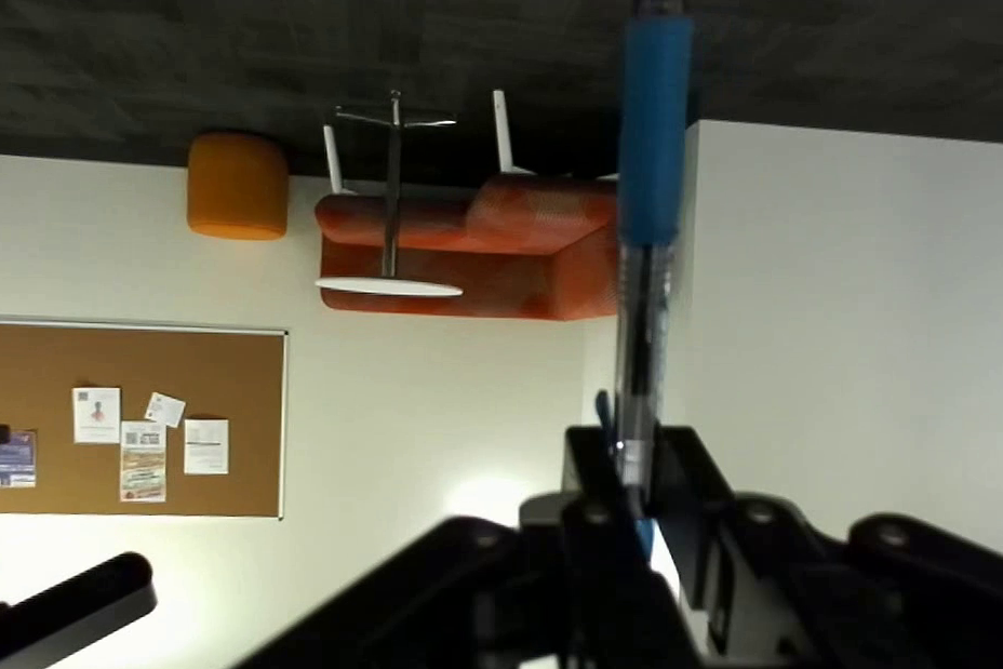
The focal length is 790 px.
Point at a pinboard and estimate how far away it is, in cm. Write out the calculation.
Location: (36, 373)
Edge pixels: (95, 514), (102, 322)
Size in the image = √((102 − 95)² + (514 − 322)²) = 192 px
Real size ≈ 119.4 cm
Distance = focal length × real size / size in the image = 790 × 119.4 / 192 = 491.3 cm
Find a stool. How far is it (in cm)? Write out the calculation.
Location: (238, 187)
Edge pixels: (187, 183), (289, 187)
Size in the image = √((289 − 187)² + (187 − 183)²) = 102 px
Real size ≈ 54.5 cm
Distance = focal length × real size / size in the image = 790 × 54.5 / 102 = 422.1 cm
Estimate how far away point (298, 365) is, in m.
4.957
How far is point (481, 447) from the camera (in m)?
5.160
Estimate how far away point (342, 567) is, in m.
5.130
